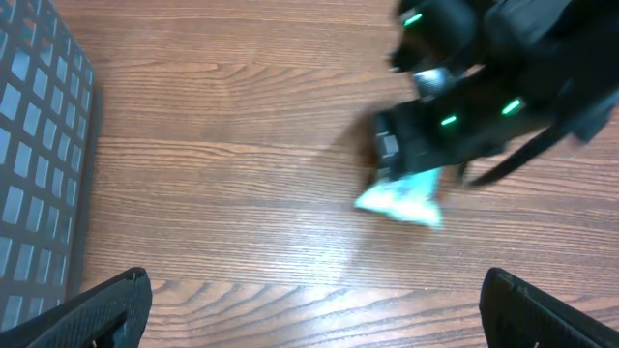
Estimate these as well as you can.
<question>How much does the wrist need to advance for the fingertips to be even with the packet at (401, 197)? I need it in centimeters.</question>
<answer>21.8 centimeters</answer>
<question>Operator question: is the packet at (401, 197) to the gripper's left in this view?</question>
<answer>no</answer>
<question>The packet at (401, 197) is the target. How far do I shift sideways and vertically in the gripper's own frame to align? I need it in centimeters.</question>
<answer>right by 9.7 centimeters, down by 9.6 centimeters</answer>
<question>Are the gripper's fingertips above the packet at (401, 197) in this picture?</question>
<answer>no</answer>
